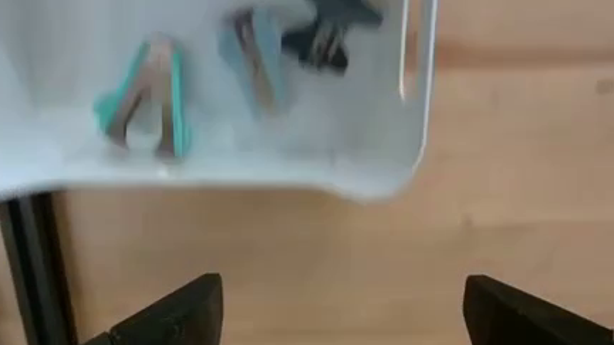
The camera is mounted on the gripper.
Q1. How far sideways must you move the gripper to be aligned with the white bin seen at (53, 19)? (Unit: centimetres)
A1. left: 14.0

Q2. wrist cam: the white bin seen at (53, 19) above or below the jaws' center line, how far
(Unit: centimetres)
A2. up: 7.5

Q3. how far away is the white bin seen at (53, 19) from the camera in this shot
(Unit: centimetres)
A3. 23.7

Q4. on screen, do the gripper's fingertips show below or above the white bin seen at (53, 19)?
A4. below

